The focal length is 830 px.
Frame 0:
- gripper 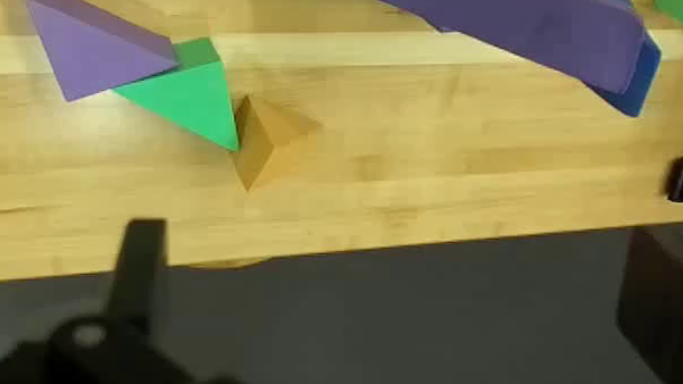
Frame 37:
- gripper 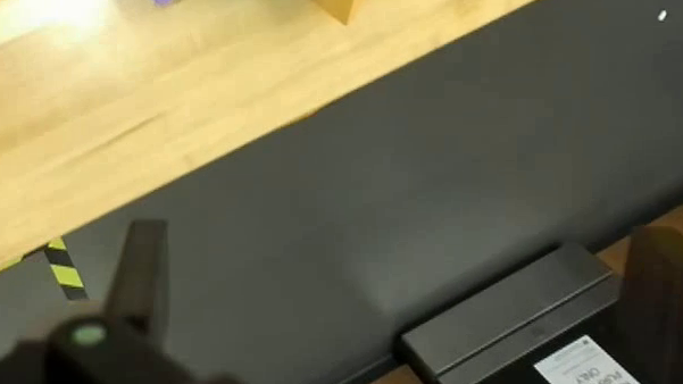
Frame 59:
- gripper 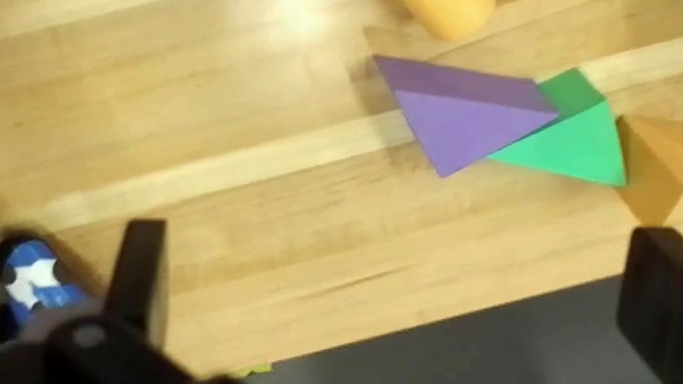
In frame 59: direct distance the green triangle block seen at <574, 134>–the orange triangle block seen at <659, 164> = 0.06 m
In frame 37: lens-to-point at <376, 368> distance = 2.71 m
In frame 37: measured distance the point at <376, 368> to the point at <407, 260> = 0.45 m
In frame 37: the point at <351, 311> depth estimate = 2.46 m
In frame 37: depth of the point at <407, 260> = 2.46 m
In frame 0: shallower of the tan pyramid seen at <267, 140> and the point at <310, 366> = The tan pyramid seen at <267, 140>
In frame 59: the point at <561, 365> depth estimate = 2.29 m
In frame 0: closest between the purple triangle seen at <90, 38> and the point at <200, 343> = The purple triangle seen at <90, 38>
